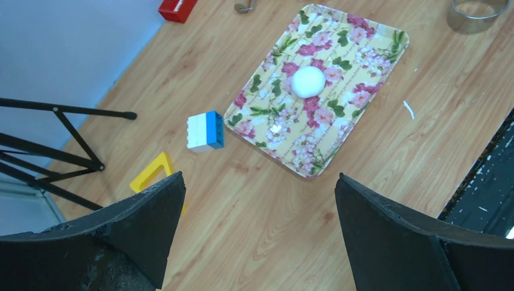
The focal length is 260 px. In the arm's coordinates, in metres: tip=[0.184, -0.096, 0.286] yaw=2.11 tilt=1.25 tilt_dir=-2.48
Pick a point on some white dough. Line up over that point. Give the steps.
White dough: pixel (307, 82)
Going straight down, the gripper lands at: (321, 217)
Error right in the picture: about -0.004 m
Error up in the picture: about 0.217 m
Picture right, in the arm's axes = (cos(yaw), sin(yaw)) = (cos(2.11), sin(2.11)) = (-0.513, 0.858)
Picture up, in the arm's axes = (-sin(yaw), cos(yaw)) = (-0.858, -0.513)
Move = error right * picture right + error up * picture up = -0.004 * (-0.513, 0.858) + 0.217 * (-0.858, -0.513) = (-0.184, -0.115) m
New position = tip + move = (0.184, -0.096) + (-0.184, -0.115) = (0.000, -0.211) m
Distance to move = sqrt((-0.184)^2 + (-0.115)^2) = 0.217 m
Lined up before the move (within 0.02 m)? 0.217 >= 0.02, so no
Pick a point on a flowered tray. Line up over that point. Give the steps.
Flowered tray: pixel (299, 128)
Going straight down, the gripper lands at: (321, 217)
Error right in the picture: about -0.028 m
Error up in the picture: about 0.148 m
Picture right, in the arm's axes = (cos(yaw), sin(yaw)) = (cos(2.11), sin(2.11)) = (-0.513, 0.858)
Picture up, in the arm's axes = (-sin(yaw), cos(yaw)) = (-0.858, -0.513)
Move = error right * picture right + error up * picture up = -0.028 * (-0.513, 0.858) + 0.148 * (-0.858, -0.513) = (-0.113, -0.100) m
New position = tip + move = (0.184, -0.096) + (-0.113, -0.100) = (0.071, -0.196) m
Distance to move = sqrt((-0.113)^2 + (-0.100)^2) = 0.151 m
Lined up before the move (within 0.02 m)? 0.151 >= 0.02, so no
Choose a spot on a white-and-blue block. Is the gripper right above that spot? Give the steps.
White-and-blue block: pixel (206, 139)
Going straight down, the gripper lands at: (321, 217)
Error right in the picture: about -0.190 m
Error up in the picture: about 0.136 m
Picture right, in the arm's axes = (cos(yaw), sin(yaw)) = (cos(2.11), sin(2.11)) = (-0.513, 0.858)
Picture up, in the arm's axes = (-sin(yaw), cos(yaw)) = (-0.858, -0.513)
Move = error right * picture right + error up * picture up = -0.190 * (-0.513, 0.858) + 0.136 * (-0.858, -0.513) = (-0.019, -0.233) m
New position = tip + move = (0.184, -0.096) + (-0.019, -0.233) = (0.165, -0.329) m
Distance to move = sqrt((-0.019)^2 + (-0.233)^2) = 0.234 m
Lined up (within 0.02 m)? 0.234 >= 0.02, so no
